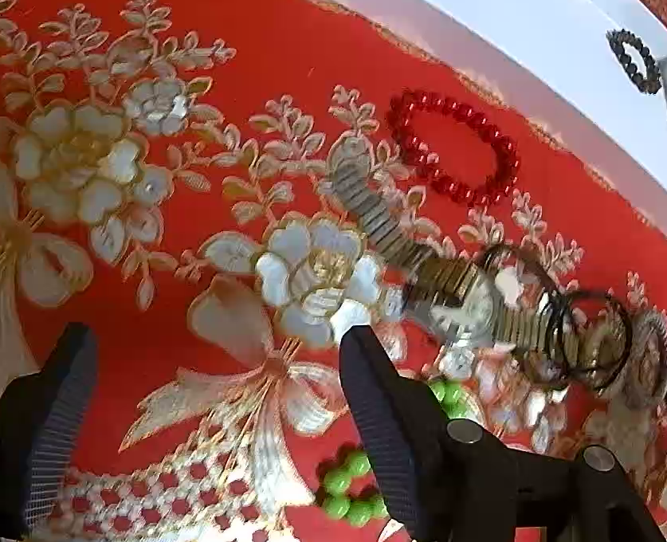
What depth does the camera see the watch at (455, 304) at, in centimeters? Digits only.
18.4
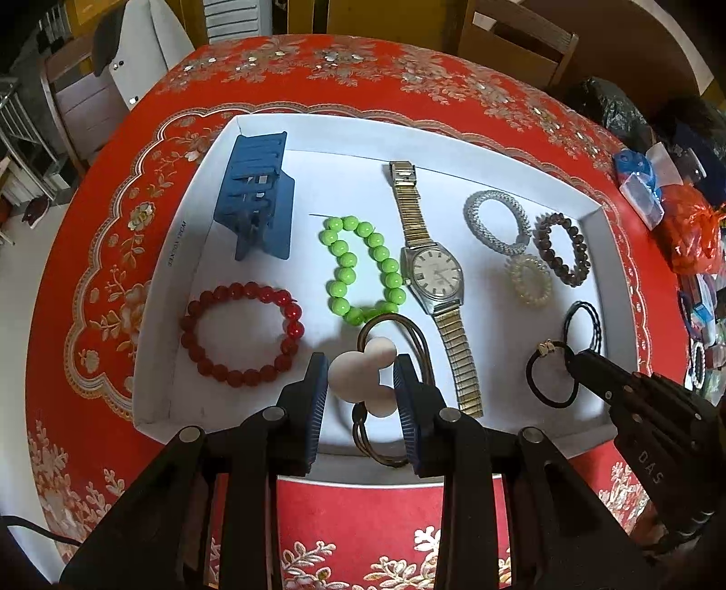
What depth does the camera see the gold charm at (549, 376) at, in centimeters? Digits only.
15.8
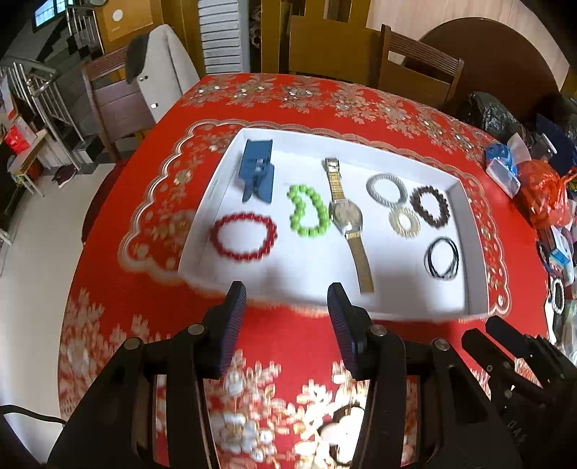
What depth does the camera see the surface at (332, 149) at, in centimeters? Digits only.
27.9
